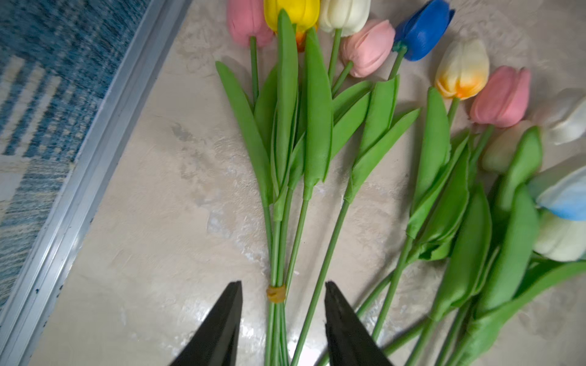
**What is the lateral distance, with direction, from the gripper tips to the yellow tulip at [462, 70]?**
right: 5.7 inches

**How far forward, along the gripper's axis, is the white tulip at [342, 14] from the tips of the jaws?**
4.4 inches

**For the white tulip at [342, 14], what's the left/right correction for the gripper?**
right: 1.8 inches

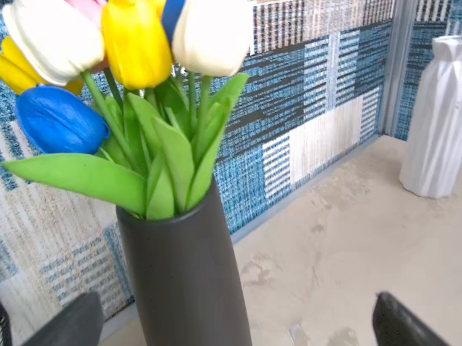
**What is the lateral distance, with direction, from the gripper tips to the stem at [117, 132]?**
left: 2.5 inches

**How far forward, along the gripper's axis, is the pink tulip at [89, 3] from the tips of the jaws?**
4.1 inches

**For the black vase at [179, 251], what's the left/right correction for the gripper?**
left: 1.3 inches

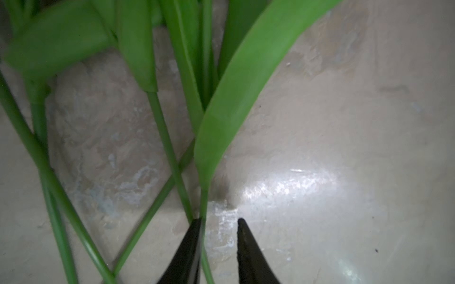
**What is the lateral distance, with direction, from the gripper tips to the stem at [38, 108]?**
left: 3.5 inches

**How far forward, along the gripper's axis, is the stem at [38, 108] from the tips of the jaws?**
0.7 inches

